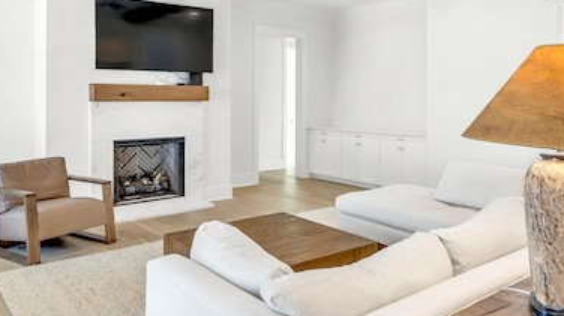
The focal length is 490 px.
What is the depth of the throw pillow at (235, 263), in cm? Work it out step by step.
Edge pixels: (199, 225), (283, 276)
True span ≈ 30.7 cm
Span in the image = √((283 - 199)² + (276 - 225)²) = 98 px
Depth = focal length · true span / span in the image = 490 · 30.7 / 98 = 153.5 cm
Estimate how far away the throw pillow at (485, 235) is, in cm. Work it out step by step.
Edge pixels: (435, 235), (523, 197)
True span ≈ 34.2 cm
Span in the image = √((523 - 435)² + (235 - 197)²) = 96 px
Depth = focal length · true span / span in the image = 490 · 34.2 / 96 = 174.6 cm
